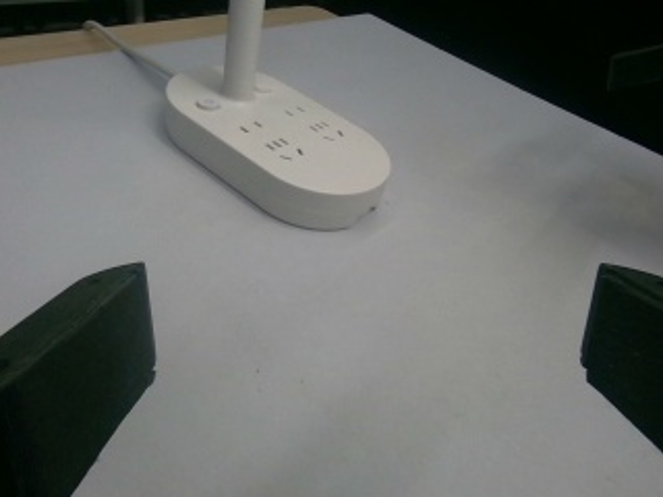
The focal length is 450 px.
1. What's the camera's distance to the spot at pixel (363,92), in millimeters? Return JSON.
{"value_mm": 452}
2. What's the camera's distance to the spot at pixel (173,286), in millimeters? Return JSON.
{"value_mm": 232}
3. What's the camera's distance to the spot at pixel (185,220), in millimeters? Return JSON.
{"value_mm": 268}
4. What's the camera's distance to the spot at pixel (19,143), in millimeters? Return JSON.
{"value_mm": 283}
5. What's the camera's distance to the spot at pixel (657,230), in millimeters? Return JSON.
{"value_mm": 386}
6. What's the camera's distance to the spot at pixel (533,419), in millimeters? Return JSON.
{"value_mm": 224}
